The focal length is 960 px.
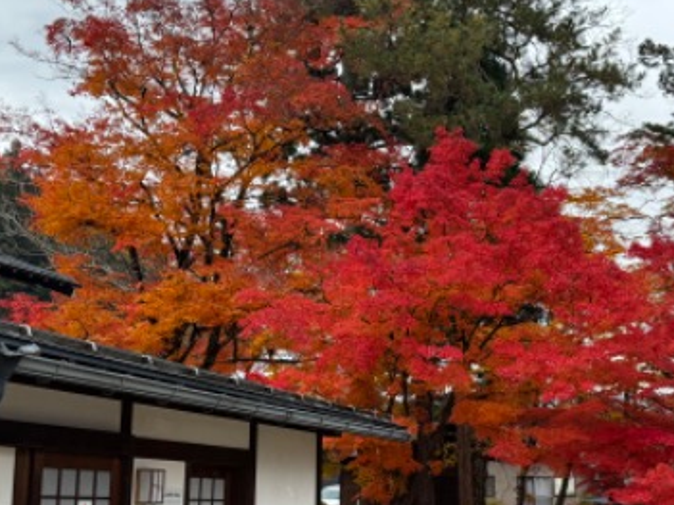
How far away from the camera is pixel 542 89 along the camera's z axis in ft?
60.3

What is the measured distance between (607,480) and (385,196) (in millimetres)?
6002

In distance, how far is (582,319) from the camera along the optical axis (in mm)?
13824

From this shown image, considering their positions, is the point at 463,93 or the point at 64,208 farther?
the point at 463,93

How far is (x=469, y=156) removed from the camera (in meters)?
17.4

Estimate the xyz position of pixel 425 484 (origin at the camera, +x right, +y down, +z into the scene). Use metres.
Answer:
(1.64, 4.29, 17.47)

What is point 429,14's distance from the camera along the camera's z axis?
1845cm

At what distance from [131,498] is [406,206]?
7.56 m

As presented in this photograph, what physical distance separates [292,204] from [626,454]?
22.1ft

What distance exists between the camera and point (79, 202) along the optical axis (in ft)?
45.9

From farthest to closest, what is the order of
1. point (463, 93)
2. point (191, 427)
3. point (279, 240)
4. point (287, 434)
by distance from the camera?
point (463, 93) → point (279, 240) → point (287, 434) → point (191, 427)

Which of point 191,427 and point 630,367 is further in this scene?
point 630,367

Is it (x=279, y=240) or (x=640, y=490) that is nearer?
(x=640, y=490)

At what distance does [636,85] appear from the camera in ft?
63.1

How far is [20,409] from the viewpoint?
6809 millimetres

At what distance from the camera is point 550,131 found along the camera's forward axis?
19.6m

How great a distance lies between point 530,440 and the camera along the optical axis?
17054mm

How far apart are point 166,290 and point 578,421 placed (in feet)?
20.6

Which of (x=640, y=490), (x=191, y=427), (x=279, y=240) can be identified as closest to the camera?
(x=191, y=427)

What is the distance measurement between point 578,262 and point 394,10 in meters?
6.98

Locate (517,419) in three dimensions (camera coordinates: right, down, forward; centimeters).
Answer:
(283, 261, 1475)

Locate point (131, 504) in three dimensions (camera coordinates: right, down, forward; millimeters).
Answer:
(-1623, 2006, 7721)

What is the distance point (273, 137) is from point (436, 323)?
3.75 meters
